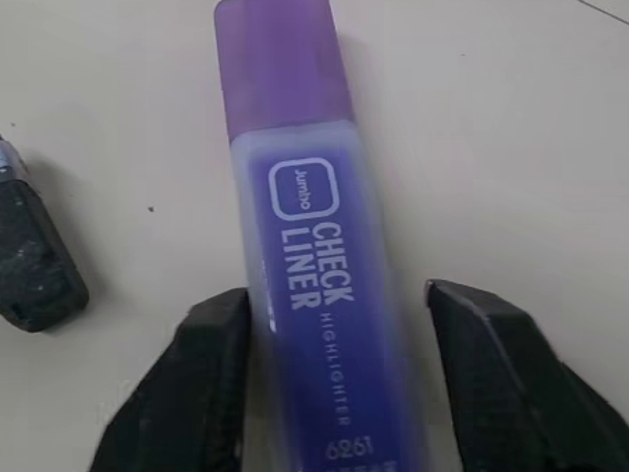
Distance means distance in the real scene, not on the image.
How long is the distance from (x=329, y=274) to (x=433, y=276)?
0.03 metres

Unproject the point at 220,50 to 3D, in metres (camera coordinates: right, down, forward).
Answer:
(-0.019, -0.038, 0.112)

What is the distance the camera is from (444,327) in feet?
0.29

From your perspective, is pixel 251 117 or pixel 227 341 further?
pixel 251 117

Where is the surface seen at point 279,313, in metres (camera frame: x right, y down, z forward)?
(-0.006, 0.013, 0.092)

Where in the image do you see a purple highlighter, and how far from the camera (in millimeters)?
(304,233), 97 millimeters

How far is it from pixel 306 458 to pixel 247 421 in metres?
0.02

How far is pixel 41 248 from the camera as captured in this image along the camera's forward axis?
97 millimetres

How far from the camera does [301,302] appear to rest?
92 millimetres

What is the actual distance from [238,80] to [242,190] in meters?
0.02

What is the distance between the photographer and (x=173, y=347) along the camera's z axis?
0.236 ft

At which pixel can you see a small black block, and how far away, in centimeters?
(3, 248), 9.6 centimeters

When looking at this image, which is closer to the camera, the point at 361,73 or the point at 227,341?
the point at 227,341

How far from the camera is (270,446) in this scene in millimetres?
90

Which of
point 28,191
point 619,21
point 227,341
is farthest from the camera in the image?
point 619,21

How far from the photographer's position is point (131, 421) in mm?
63

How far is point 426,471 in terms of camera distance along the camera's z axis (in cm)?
8.9

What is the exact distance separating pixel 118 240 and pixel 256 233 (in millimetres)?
34

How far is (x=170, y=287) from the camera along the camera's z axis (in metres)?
0.11
